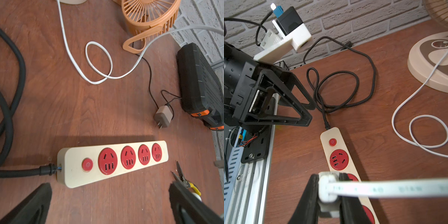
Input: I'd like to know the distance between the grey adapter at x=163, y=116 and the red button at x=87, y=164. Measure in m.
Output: 0.232
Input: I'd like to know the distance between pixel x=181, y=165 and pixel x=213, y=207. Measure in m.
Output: 0.296
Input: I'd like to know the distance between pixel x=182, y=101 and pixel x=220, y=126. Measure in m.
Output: 0.256
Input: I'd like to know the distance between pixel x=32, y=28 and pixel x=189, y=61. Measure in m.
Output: 0.508
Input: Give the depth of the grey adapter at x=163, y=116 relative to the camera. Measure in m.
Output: 0.319
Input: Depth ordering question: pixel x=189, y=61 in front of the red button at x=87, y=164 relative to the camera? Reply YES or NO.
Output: NO
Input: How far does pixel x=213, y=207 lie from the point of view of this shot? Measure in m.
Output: 0.488
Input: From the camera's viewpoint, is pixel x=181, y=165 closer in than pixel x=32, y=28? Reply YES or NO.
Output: NO
